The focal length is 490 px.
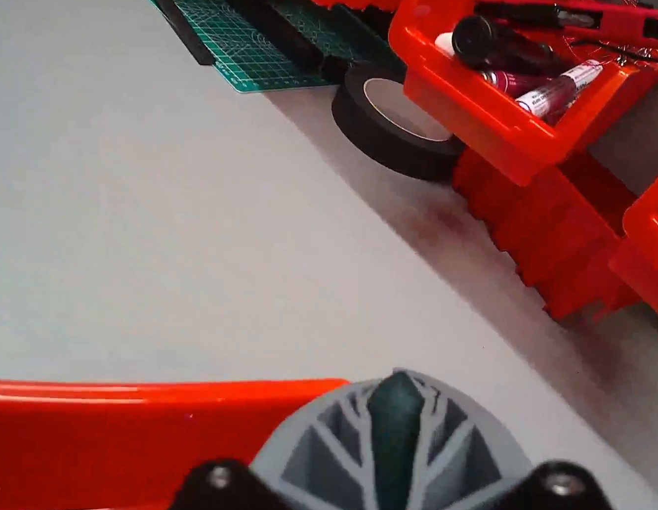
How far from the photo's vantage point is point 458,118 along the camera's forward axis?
0.225m

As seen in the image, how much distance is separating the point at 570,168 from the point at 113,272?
0.280m

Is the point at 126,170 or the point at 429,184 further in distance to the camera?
the point at 429,184

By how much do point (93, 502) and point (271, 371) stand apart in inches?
3.24

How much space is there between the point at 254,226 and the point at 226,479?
18.5 centimetres

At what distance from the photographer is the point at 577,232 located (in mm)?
273

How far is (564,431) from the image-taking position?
9.40 inches

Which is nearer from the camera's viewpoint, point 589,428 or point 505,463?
point 505,463

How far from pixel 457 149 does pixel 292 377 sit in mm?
228

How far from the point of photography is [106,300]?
0.193 meters

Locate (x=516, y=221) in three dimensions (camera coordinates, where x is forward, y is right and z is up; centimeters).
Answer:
(31.3, 12.5, 2.3)

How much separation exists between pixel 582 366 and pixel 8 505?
29.3 centimetres

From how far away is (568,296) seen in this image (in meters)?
0.288

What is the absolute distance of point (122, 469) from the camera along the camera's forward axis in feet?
0.418

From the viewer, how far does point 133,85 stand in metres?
0.289

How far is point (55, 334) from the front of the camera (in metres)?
0.175

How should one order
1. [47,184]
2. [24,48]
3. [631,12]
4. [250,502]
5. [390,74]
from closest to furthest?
[250,502] < [631,12] < [47,184] < [24,48] < [390,74]

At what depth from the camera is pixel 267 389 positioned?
12.7 cm

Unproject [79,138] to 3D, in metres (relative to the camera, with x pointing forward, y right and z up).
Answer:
(0.244, -0.127, 0.058)

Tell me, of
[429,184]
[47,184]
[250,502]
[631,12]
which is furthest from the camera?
[429,184]

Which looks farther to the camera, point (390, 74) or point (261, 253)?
point (390, 74)

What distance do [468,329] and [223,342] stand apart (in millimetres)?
136

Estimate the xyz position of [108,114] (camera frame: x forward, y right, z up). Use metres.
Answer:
(0.265, -0.122, 0.076)
